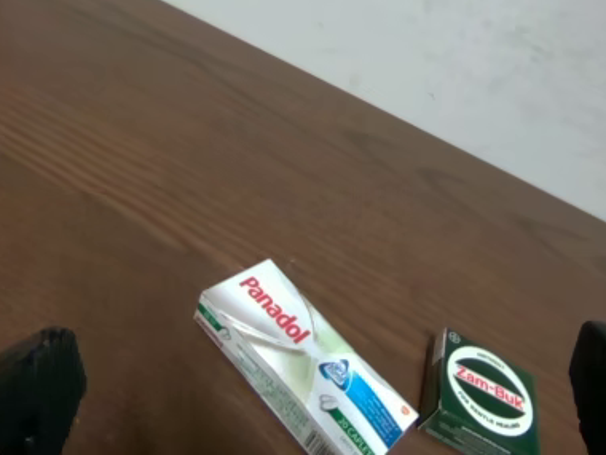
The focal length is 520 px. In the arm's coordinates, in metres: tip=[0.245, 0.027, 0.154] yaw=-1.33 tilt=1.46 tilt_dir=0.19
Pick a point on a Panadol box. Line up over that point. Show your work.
Panadol box: pixel (297, 358)
Going straight down, the gripper lands: below the image
Error right in the image ≈ 0.048 m
Error up in the image ≈ 0.104 m
Image right, in the arm's axes = (cos(yaw), sin(yaw)) = (cos(-1.33), sin(-1.33)) = (0.238, -0.971)
Image up, in the arm's axes = (-sin(yaw), cos(yaw)) = (0.971, 0.238)
Move = error right × image right + error up × image up = 0.048 × (0.238, -0.971) + 0.104 × (0.971, 0.238) = (0.112, -0.022) m
Goal = tip + move = (0.245, 0.027) + (0.112, -0.022) = (0.357, 0.005) m
Distance to move = √(0.112² + (-0.022)²) = 0.114 m
Lined up already (within 0.02 m)? 0.114 ≥ 0.02, so no
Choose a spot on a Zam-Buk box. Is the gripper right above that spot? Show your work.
Zam-Buk box: pixel (484, 395)
Going straight down, the gripper lands: below the image
Error right in the image ≈ 0.163 m
Error up in the image ≈ 0.114 m
Image right, in the arm's axes = (cos(yaw), sin(yaw)) = (cos(-1.33), sin(-1.33)) = (0.238, -0.971)
Image up, in the arm's axes = (-sin(yaw), cos(yaw)) = (0.971, 0.238)
Move = error right × image right + error up × image up = 0.163 × (0.238, -0.971) + 0.114 × (0.971, 0.238) = (0.149, -0.131) m
Goal = tip + move = (0.245, 0.027) + (0.149, -0.131) = (0.394, -0.104) m
Distance to move = √(0.149² + (-0.131)²) = 0.198 m
Lined up (within 0.02 m)? 0.198 ≥ 0.02, so no
